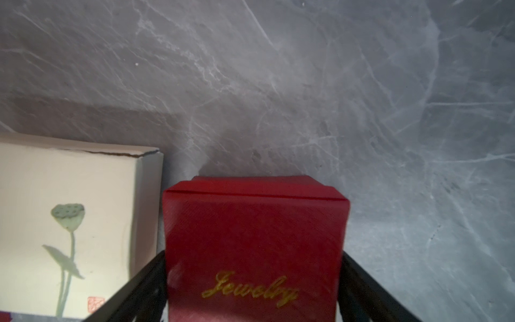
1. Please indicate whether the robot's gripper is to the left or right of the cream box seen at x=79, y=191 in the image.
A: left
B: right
B
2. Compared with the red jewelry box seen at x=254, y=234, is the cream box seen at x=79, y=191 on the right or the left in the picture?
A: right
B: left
B
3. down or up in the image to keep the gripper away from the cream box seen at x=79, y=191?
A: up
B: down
B
